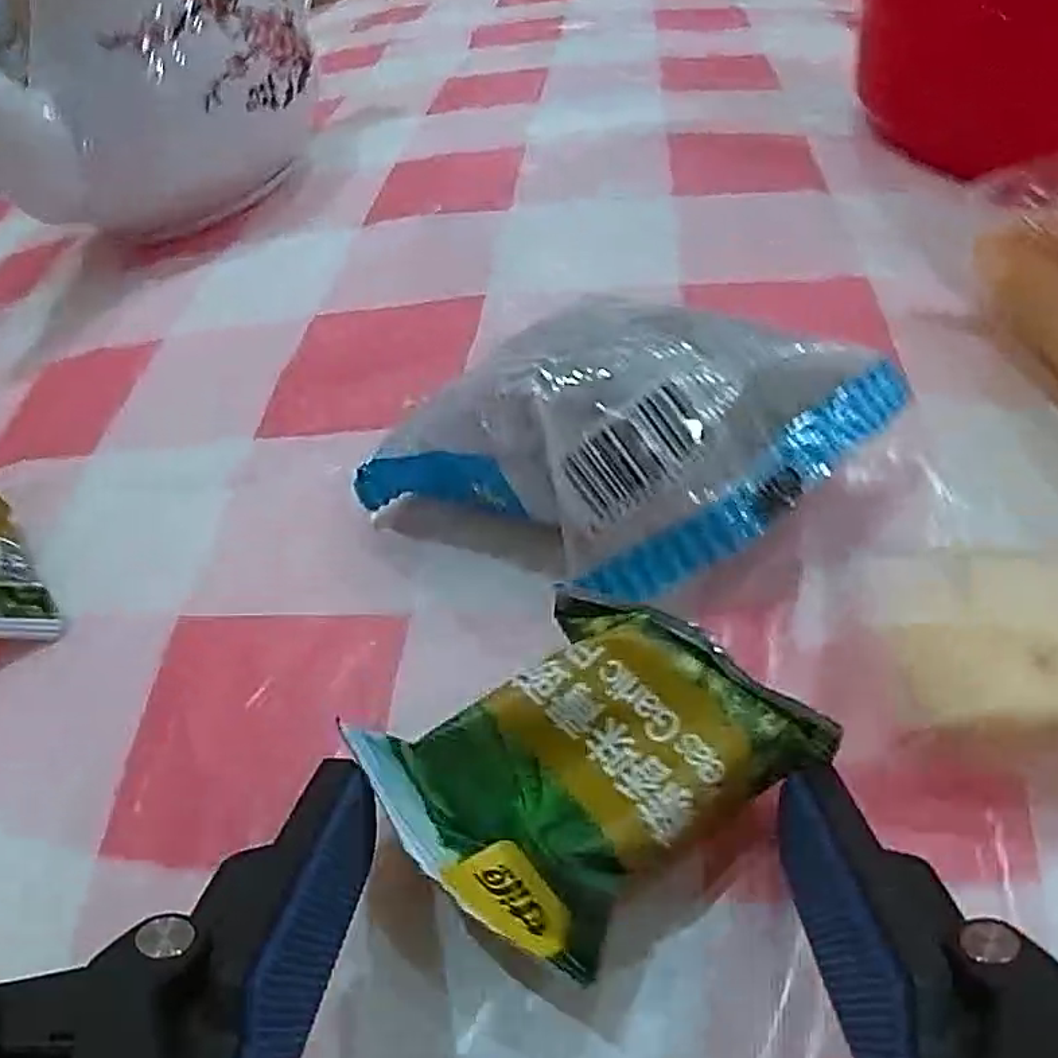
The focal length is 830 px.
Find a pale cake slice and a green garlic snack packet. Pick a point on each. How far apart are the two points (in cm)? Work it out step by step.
Pale cake slice: at (1045, 671), depth: about 11.2 cm
Green garlic snack packet: at (601, 792), depth: about 10.9 cm
Offset across the image: about 7.0 cm
Depth offset = 11.2 - 10.9 = 0.3 cm
Distance = sqrt(offset across the image^2 + depth offset^2) = sqrt(7.0^2 + 0.3^2) = 7.0 cm
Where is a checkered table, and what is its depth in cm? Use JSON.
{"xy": [37, 844], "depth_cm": 12.8}
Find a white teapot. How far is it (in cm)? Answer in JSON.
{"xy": [156, 65], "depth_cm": 23.0}
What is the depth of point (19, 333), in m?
0.265
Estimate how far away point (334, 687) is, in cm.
14.5
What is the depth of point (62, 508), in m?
0.190
